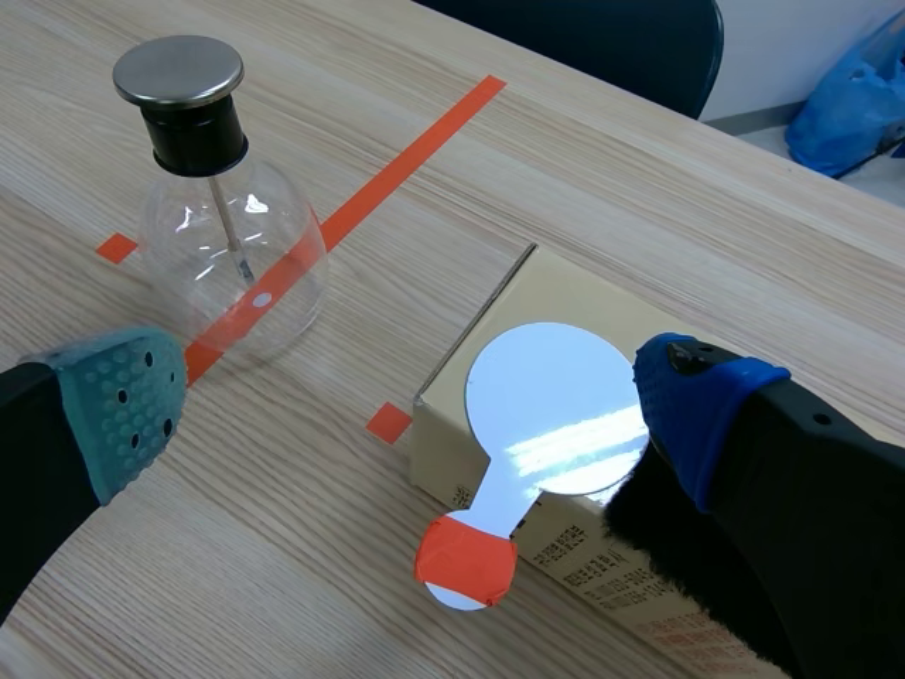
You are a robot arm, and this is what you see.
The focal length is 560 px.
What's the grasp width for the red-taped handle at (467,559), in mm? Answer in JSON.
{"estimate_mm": 20}
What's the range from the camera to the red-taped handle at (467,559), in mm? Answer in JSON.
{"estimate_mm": 175}
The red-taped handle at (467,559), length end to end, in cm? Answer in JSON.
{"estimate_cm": 3.1}
